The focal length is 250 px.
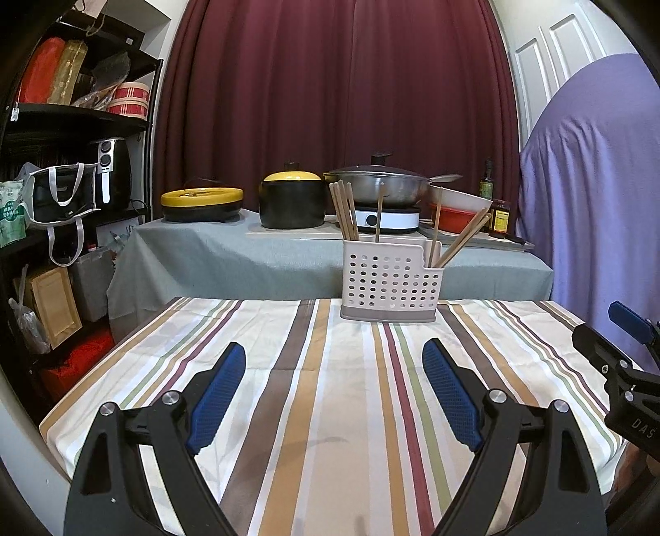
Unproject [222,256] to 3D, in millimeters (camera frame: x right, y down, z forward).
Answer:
(-284, -55, 608)

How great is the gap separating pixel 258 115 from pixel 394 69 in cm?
64.7

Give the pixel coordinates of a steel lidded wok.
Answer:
(375,186)

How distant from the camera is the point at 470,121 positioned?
89.3 cm

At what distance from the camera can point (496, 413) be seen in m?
0.062

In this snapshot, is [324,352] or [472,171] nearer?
[324,352]

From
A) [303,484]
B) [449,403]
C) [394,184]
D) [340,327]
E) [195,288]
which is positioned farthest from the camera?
[195,288]

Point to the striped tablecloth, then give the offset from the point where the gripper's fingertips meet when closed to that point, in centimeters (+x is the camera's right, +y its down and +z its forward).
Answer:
(330,412), offset (-0.3, 11.3, 12.0)

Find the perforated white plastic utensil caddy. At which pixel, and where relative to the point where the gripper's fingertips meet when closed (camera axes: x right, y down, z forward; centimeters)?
(390,285), offset (10.0, -2.2, 30.6)

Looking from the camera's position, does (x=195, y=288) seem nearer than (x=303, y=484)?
No

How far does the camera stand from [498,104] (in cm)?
71.8

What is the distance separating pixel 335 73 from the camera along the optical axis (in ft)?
2.838

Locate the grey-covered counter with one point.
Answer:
[231, 256]

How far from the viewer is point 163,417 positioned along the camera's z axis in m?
0.060

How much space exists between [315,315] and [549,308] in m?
0.602

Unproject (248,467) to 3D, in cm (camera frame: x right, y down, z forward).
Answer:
(-7.8, 17.4, 17.4)

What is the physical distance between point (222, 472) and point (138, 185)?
1.153 metres

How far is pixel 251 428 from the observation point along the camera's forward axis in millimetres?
221

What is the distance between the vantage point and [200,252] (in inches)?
24.34

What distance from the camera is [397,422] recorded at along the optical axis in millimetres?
235

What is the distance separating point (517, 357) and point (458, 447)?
223 millimetres
